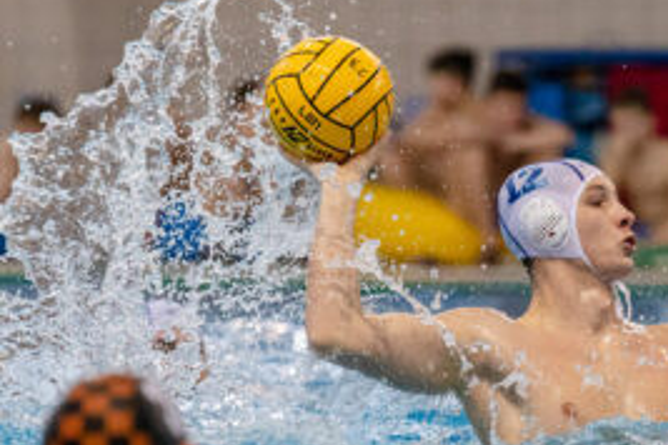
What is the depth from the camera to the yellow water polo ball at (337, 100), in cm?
748.4
